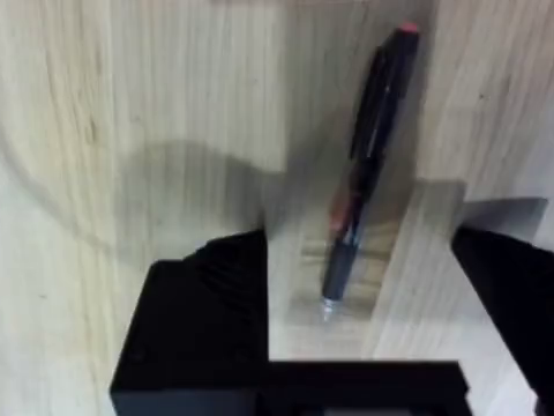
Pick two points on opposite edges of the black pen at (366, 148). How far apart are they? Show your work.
True size ≈ 13.0 cm
Edges: (322, 295), (404, 25)
Size in pixels = √((404 - 322)² + (295 - 25)²) = 282 px
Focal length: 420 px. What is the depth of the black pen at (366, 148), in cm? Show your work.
Distance = focal length · true size / size in pixels = 420 · 13.0 / 282 = 19.4 cm
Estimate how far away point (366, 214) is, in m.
0.199
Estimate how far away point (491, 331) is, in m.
0.236
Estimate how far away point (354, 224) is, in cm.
19.9
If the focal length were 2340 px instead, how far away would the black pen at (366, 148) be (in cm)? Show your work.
Distance = focal length · true size / size in pixels = 2340 · 13.0 / 282 = 107.9 cm
